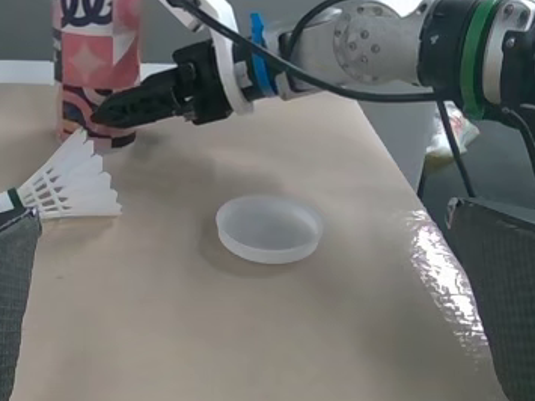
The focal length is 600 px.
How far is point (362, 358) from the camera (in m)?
0.28
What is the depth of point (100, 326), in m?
0.29
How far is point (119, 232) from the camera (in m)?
0.37
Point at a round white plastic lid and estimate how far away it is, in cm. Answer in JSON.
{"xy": [270, 229], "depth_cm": 37.0}
